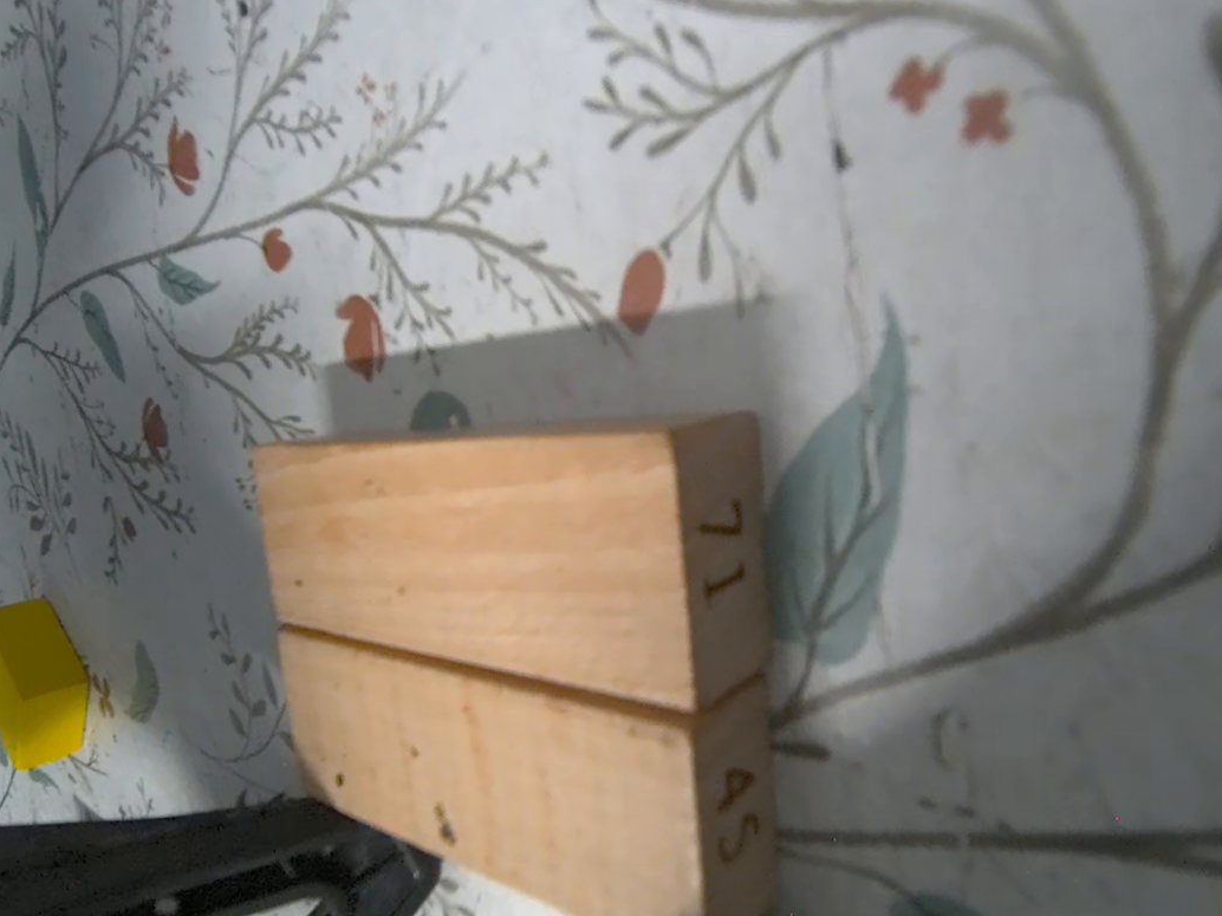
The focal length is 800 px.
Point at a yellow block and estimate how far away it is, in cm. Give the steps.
Pixel: (28, 663)
Edges: (1, 607), (64, 756)
Size in the image = sqrt((64 - 1)**2 + (756 - 607)**2) = 162 px
Physical size ~ 4.1 cm
Depth = focal length * physical size / size in the image = 800 * 4.1 / 162 = 20.2 cm
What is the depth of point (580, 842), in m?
0.084
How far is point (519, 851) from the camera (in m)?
0.091
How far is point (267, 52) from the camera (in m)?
0.118
